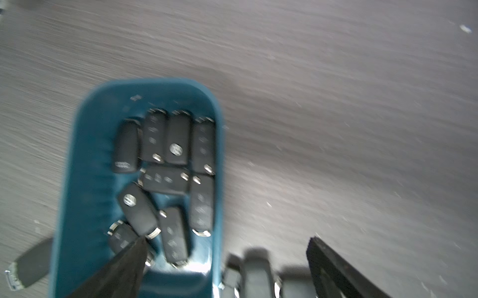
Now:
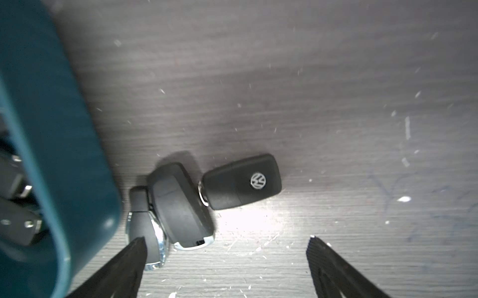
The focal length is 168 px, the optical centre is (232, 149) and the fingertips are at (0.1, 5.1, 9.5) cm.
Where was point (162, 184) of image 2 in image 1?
[255, 274]
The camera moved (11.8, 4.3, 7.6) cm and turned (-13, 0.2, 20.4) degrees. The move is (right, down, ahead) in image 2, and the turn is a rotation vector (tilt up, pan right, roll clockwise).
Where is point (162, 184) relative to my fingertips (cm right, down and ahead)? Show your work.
Same point in image 1: (255, 274)
Lens distortion: small
Without the rotation = (255, 274) rotated by (13, -0.2, -20.4) degrees = (283, 210)
Shift in x = 283 - 162 = 121 px
Pixels from centre = 283 - 232 = 51 px
Depth = (focal length * move right - pixels from centre * move ahead) / shift = (168 * 11.8 - 51 * 7.6) / 121 = (1982.4 - 387.6) / 121 = 1594.8 / 121 = 13.2 cm
Right of the camera: about -5.5 cm
Down from the camera: about 2.5 cm
From the fingertips = (right, down, depth) - fingertips = (-5.5, 2.5, 13.2) - (0.1, 5.1, 9.5) = (-5.6, -2.6, 3.7) cm
Would closing now pinch that exact spot? no
